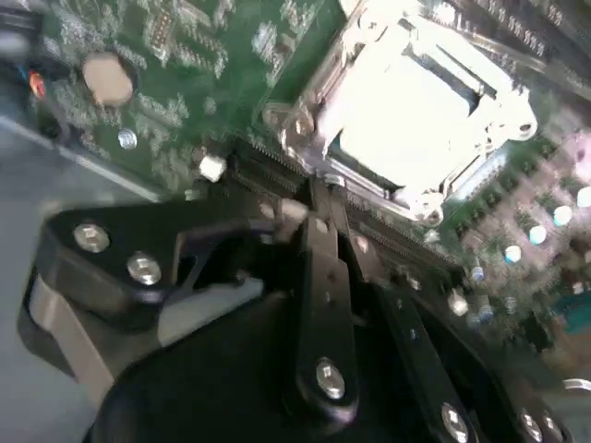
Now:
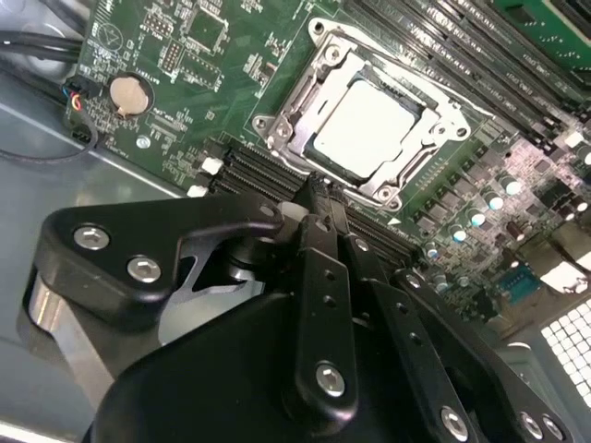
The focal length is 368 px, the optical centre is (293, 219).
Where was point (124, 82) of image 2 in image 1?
[101, 62]
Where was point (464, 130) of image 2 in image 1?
[528, 127]
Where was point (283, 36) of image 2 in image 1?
[305, 2]
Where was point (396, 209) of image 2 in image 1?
[436, 224]
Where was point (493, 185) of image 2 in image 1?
[558, 190]
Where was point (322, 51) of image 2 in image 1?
[355, 22]
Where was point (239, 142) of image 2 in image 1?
[246, 142]
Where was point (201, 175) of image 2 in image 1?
[200, 182]
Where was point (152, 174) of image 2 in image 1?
[140, 177]
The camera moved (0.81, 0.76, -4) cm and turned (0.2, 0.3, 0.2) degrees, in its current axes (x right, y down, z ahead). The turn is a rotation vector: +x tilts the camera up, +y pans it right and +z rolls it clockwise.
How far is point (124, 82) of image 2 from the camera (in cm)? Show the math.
Match in image 1: (101, 62)
Lens distortion: small
With the camera's turn undone = (101, 62) rotated by (-0.2, -0.3, -0.2) degrees = (98, 64)
Shift in x = 98 - 124 = -26 px
Pixels from centre = 98 - 293 = -195 px
Depth = (focal length * move right - pixels from centre * move ahead) / shift = (368 * 0.81 - (-195) * (-4)) / (-26) = (298.08 - 780) / (-26) = -481.92 / (-26) = 18.5 cm
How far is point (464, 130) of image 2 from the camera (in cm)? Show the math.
Match in image 1: (528, 127)
Lens distortion: small
With the camera's turn undone = (528, 127) rotated by (-0.2, -0.3, -0.2) degrees = (525, 128)
Shift in x = 525 - 464 = 61 px
Pixels from centre = 525 - 293 = 232 px
Depth = (focal length * move right - pixels from centre * move ahead) / shift = (368 * 0.81 - 232 * (-4)) / 61 = (298.08 - (-928)) / 61 = 1226.08 / 61 = 20.1 cm
